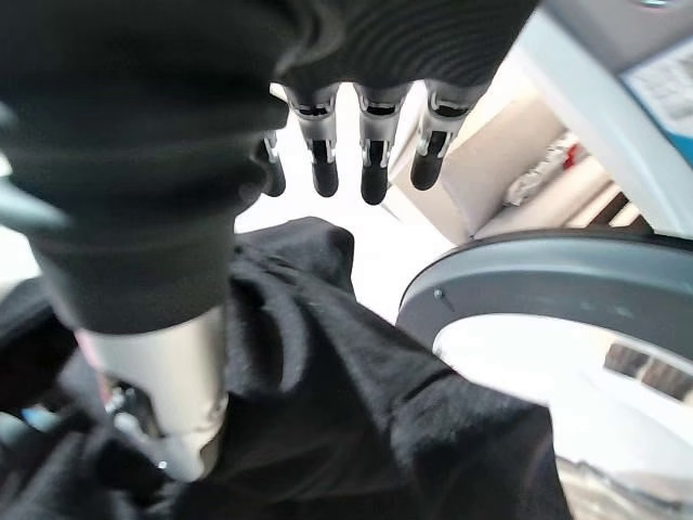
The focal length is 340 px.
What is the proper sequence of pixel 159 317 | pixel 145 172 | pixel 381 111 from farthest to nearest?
pixel 381 111 > pixel 159 317 > pixel 145 172

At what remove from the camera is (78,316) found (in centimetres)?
7.3

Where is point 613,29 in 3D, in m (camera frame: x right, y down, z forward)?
(0.145, -0.127, 0.173)

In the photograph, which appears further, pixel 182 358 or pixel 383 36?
pixel 182 358

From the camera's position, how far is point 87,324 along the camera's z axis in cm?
7.4

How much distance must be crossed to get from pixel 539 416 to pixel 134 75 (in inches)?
5.71

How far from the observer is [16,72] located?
0.142 feet

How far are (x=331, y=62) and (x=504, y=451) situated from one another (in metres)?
0.129

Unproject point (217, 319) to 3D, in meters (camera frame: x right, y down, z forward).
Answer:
(-0.029, 0.011, 0.086)

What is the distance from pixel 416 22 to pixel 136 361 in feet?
0.305

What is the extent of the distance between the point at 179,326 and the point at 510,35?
0.093 meters

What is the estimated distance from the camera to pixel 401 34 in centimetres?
6.3

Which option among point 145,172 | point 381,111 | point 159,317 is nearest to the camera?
point 145,172

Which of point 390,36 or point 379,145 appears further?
point 379,145

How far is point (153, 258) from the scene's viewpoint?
6.7cm

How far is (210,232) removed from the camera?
0.226ft

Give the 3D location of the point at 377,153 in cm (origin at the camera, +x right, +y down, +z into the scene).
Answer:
(2.1, -5.7, 15.8)

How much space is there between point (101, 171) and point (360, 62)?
0.052m

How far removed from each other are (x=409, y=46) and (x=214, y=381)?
3.68 inches

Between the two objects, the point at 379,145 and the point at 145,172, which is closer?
the point at 145,172

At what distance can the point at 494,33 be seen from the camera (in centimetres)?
6.5

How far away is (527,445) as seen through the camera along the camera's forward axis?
11.9 cm

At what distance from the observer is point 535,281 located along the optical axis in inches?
9.41
